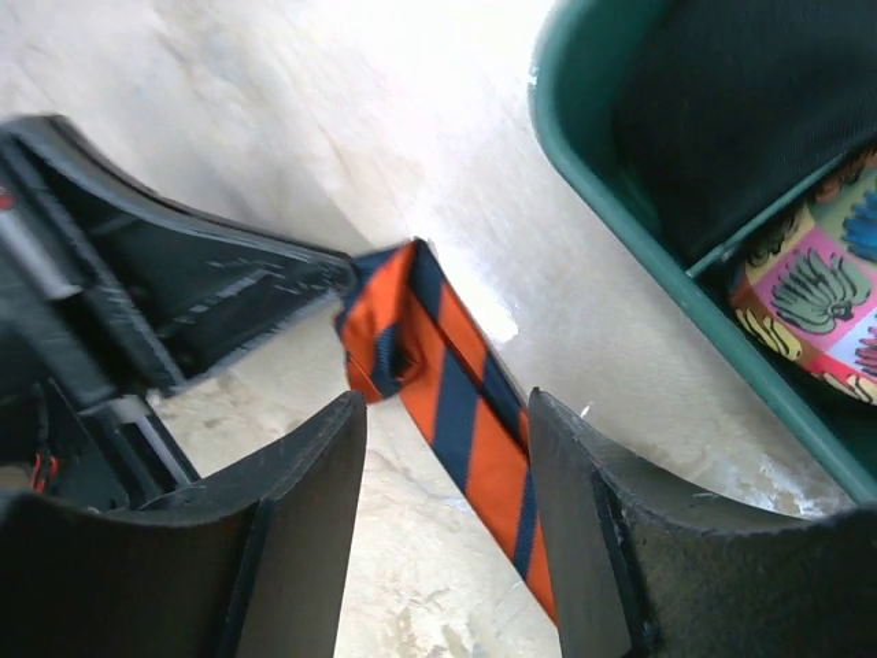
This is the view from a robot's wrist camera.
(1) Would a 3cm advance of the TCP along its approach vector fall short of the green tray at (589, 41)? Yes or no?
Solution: Yes
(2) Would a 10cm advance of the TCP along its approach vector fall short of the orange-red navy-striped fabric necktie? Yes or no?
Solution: No
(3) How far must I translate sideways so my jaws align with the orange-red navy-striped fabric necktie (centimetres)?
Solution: Something like 1.3cm left.
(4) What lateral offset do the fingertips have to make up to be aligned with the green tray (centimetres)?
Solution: Looks like 3.5cm right.
